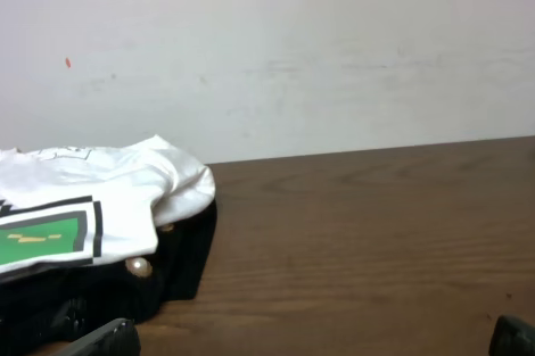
1. How long is a straight line from the fingertips to the white garment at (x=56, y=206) in centimetres? Answer in a sentence.
It's 31.3 centimetres.
